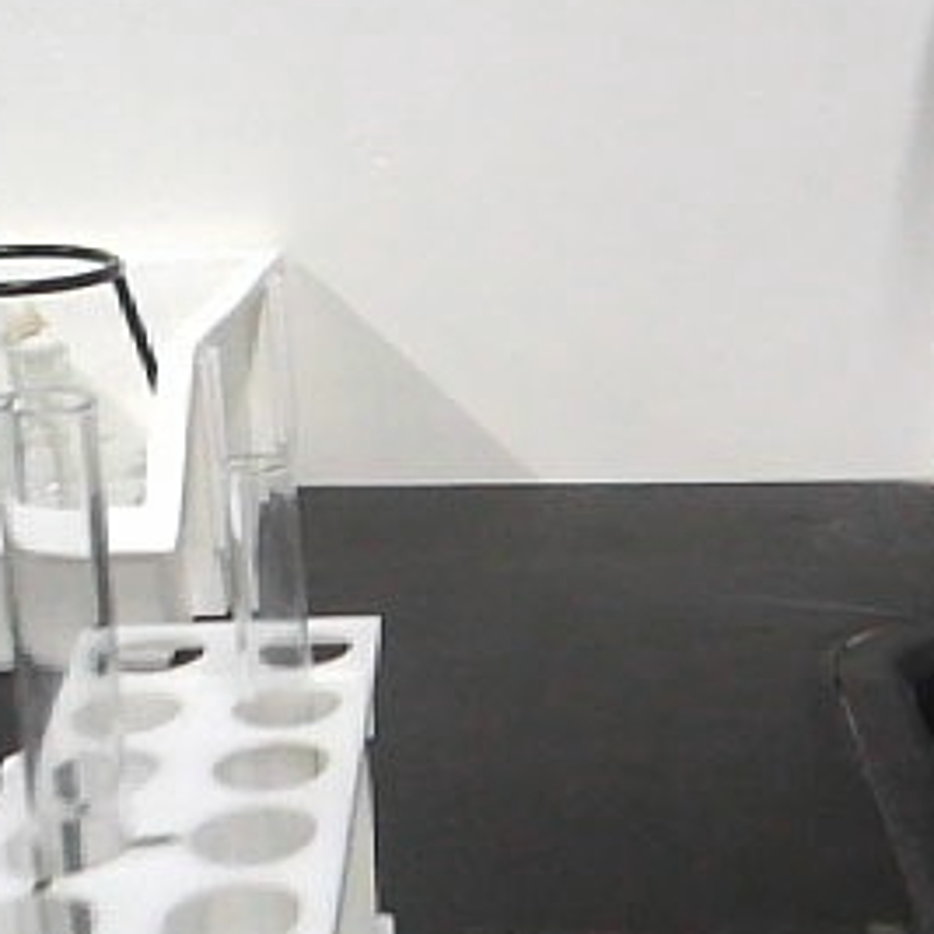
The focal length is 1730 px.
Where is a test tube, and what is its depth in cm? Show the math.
Position in the image: (43, 425)
Edge pixels: (40, 390), (85, 864)
Apparent span = sqrt((85 - 40)**2 + (864 - 390)**2) = 476 px
Actual span ~ 8.5 cm
Depth = focal length * actual span / apparent span = 1730 * 8.5 / 476 = 30.9 cm
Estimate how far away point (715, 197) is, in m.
0.786
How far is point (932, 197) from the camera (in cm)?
79.1
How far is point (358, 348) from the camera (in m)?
0.804
